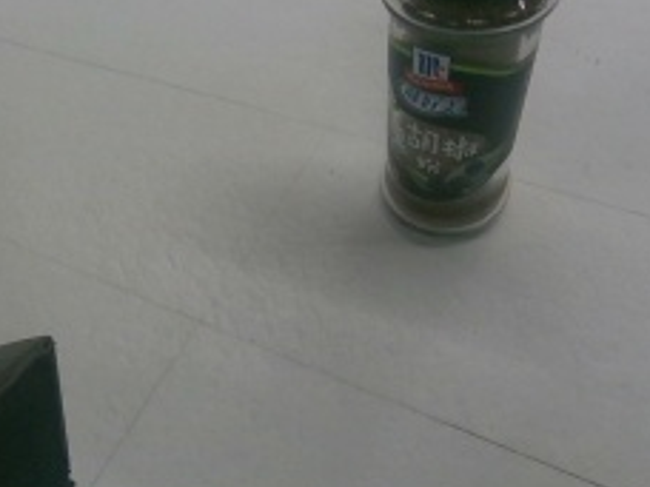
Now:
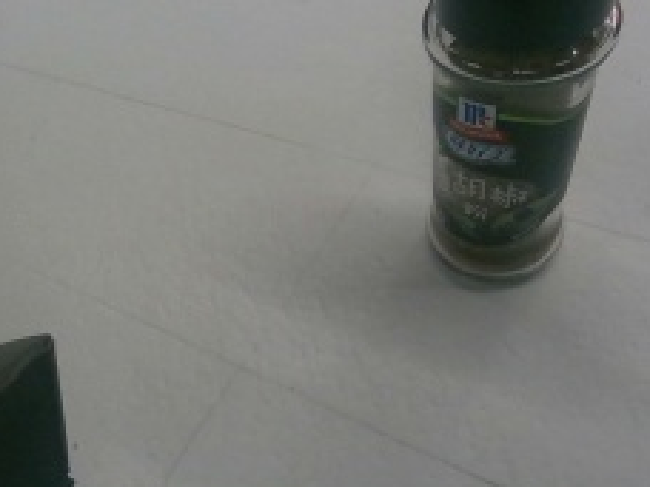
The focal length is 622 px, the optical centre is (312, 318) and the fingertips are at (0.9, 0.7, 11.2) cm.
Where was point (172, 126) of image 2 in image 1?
[123, 88]
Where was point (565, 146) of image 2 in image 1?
[513, 100]
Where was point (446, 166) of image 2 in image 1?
[400, 120]
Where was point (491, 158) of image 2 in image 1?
[444, 109]
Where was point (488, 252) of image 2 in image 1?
[440, 206]
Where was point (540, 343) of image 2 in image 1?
[489, 293]
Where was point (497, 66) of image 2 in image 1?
[451, 16]
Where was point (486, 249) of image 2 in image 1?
[438, 203]
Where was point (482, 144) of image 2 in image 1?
[436, 95]
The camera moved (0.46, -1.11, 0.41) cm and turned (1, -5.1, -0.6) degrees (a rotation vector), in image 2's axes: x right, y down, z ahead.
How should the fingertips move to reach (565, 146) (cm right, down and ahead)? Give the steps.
In image 1: (513, 100)
Lens distortion: small
Corrected for the turn = (513, 100) rotated by (-1, 5.1, 0.6) degrees = (577, 107)
Disparity in y = 107 − 146 = -39 px
Pixels from centre = 107 − 318 = -211 px
Depth = (focal length × move down − pixels from centre × move ahead) / disparity = (622 × (-1.11) − (-211) × 0.41) / (-39) = (-690.42 − (-86.51)) / (-39) = -603.91 / (-39) = 15.5 cm
Right of the camera = (x − centre x) × depth / focal length = (565 − 312) × 15.5 / 622 = 6.3 cm
Down from the camera = (y − centre y) × depth / focal length = (146 − 318) × 15.5 / 622 = -4.3 cm
From the fingertips = (right, down, depth) − fingertips = (6.3, -4.3, 15.5) − (0.9, 0.7, 11.2) = (5.4, -5.0, 4.3) cm
Between the fingers? no
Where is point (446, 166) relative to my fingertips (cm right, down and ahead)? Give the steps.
In image 1: (400, 120)
Lens distortion: small
Corrected for the turn = (400, 120) rotated by (-1, 5.1, 0.6) degrees = (459, 130)
Disparity in y = 130 − 166 = -36 px
Pixels from centre = 130 − 318 = -188 px
Depth = (focal length × move down − pixels from centre × move ahead) / disparity = (622 × (-1.11) − (-188) × 0.41) / (-36) = (-690.42 − (-77.08)) / (-36) = -613.34 / (-36) = 17.0 cm
Right of the camera = (x − centre x) × depth / focal length = (446 − 312) × 17.0 / 622 = 3.7 cm
Down from the camera = (y − centre y) × depth / focal length = (166 − 318) × 17.0 / 622 = -4.2 cm
From the fingertips = (right, down, depth) − fingertips = (3.7, -4.2, 17.0) − (0.9, 0.7, 11.2) = (2.8, -4.9, 5.8) cm
Between the fingers? no
